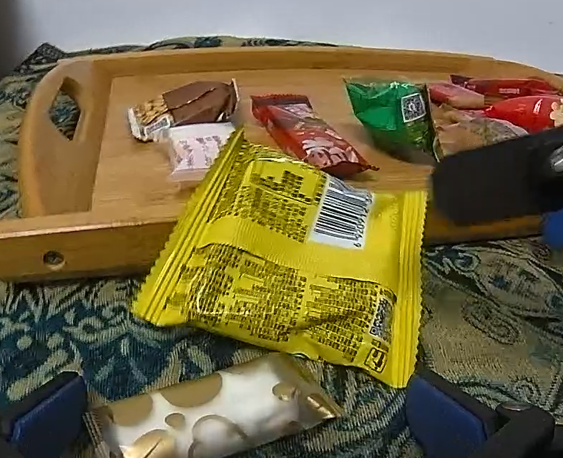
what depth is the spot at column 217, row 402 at 13.2 cm
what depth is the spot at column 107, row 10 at 55.1 cm
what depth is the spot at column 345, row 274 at 16.7 cm
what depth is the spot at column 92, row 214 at 18.3 cm
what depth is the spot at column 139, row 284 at 19.5 cm
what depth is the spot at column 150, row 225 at 18.2 cm
